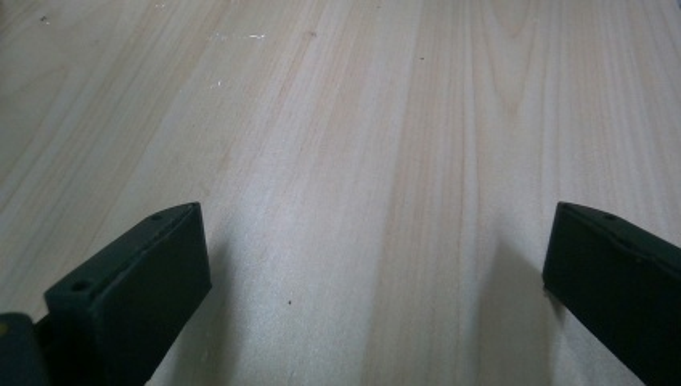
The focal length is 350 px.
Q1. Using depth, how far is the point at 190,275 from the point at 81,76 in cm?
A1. Approx. 10.5 cm

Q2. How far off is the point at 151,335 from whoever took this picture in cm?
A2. Approx. 6.2 cm

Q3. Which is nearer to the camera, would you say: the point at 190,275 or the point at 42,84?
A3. The point at 190,275

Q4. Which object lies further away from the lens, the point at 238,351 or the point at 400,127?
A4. The point at 400,127

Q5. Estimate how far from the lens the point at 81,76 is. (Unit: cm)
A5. Approx. 13.0 cm

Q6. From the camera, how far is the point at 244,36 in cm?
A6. Approx. 14.0 cm

